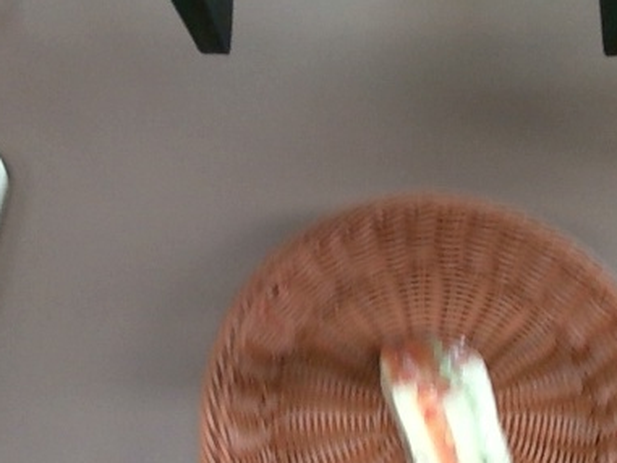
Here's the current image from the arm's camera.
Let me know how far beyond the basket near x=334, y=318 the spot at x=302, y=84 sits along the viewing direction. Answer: About 9.3 cm
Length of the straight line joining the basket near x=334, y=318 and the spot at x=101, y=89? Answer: About 27.9 cm
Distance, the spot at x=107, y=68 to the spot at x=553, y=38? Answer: About 39.2 cm
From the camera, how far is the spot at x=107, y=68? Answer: About 55.1 cm
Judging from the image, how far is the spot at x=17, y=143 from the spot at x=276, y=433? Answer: About 31.2 cm
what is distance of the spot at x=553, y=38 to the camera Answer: About 55.5 cm
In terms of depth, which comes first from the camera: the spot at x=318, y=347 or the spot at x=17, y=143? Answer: The spot at x=318, y=347
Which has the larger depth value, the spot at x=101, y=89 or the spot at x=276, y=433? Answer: The spot at x=101, y=89
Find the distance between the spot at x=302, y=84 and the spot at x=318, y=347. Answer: About 22.9 cm
